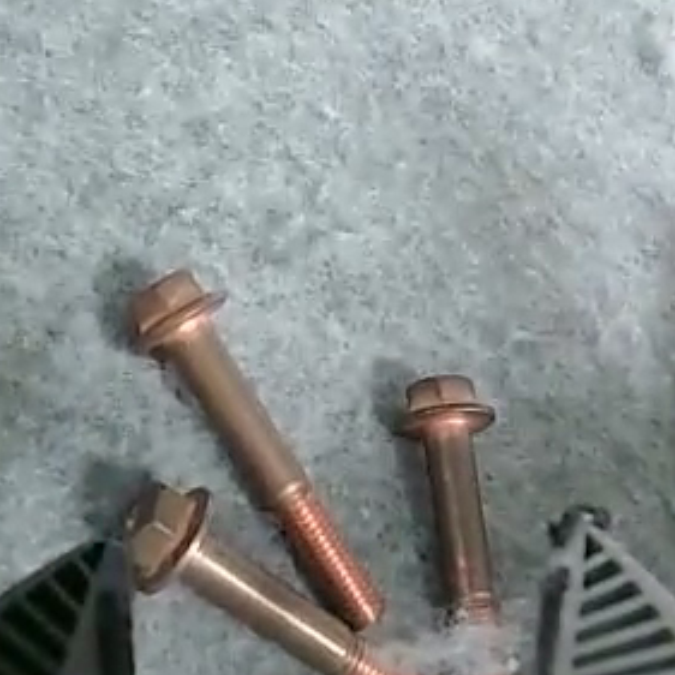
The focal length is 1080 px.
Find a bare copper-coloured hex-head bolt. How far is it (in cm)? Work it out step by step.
Pixel: (169, 313)
Edge pixels: (152, 285), (376, 588)
Size in the image = sqrt((376 - 152)^2 + (588 - 285)^2) = 377 px
Actual size ≈ 7.6 cm
Distance from the camera = focal length * actual size / size in the image = 1080 * 7.6 / 377 = 21.8 cm
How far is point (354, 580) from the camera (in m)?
0.21
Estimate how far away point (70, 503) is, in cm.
19.9
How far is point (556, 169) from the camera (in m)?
0.33
